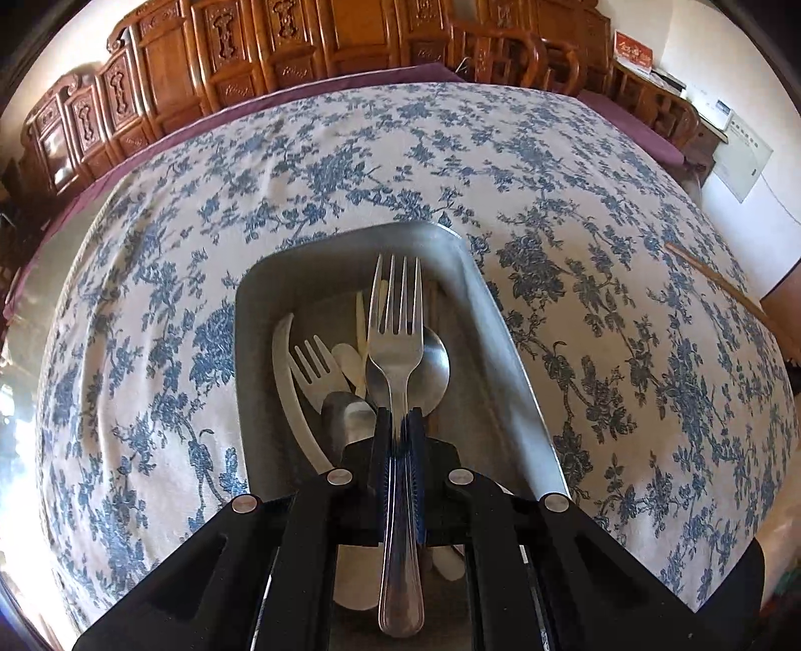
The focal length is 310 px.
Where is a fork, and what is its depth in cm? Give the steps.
Location: (318, 383)
Opposite edges: (297, 384), (336, 362)
Span in the image = √((336 - 297)² + (384 - 362)²) = 45 px
Physical span ≈ 2.4 cm
Depth = focal length × physical span / span in the image = 310 × 2.4 / 45 = 16.5 cm
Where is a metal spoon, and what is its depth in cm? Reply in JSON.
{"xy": [429, 378], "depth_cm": 14.9}
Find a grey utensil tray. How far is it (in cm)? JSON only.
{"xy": [488, 412], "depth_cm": 16.8}
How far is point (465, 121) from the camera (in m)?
0.333
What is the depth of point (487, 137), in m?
0.311
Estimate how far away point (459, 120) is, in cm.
33.3
